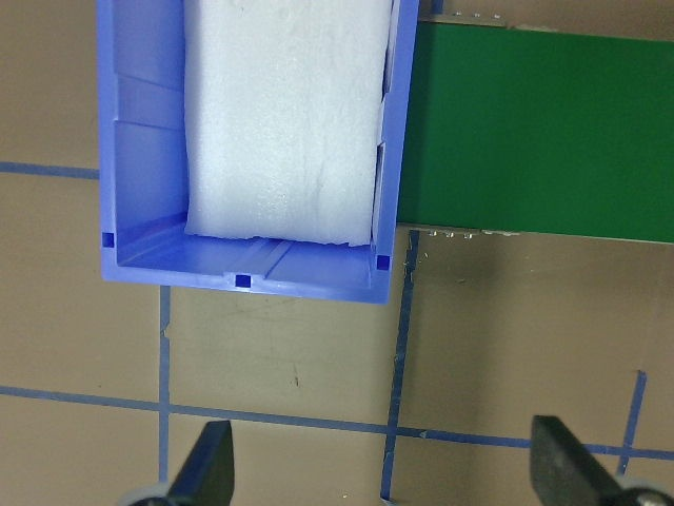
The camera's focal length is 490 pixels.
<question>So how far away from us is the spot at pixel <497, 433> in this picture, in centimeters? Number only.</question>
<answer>50.2</answer>
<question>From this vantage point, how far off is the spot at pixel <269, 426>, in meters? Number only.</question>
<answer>0.513</answer>
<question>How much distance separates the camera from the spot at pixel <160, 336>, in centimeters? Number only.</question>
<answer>49.8</answer>
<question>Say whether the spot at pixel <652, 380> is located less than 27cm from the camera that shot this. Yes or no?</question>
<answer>No.</answer>
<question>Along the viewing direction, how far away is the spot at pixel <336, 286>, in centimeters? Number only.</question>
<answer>33.8</answer>
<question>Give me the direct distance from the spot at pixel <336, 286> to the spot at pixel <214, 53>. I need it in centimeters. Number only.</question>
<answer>22.7</answer>
